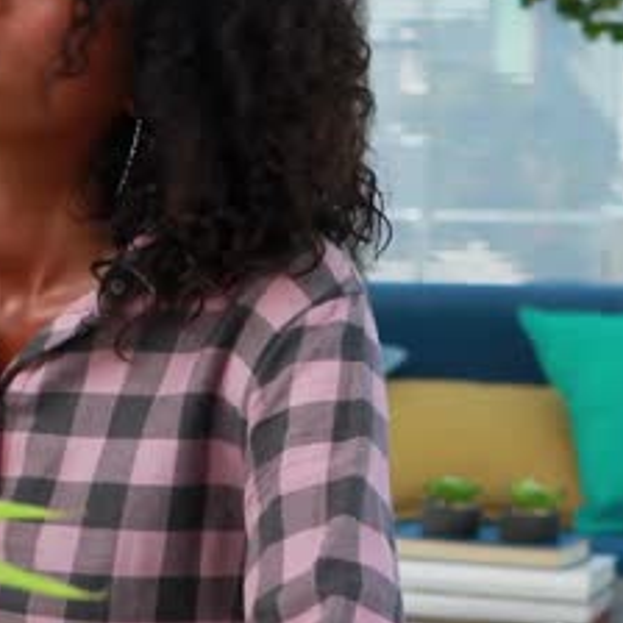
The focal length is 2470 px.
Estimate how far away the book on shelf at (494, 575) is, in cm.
304.3
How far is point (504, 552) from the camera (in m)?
3.09
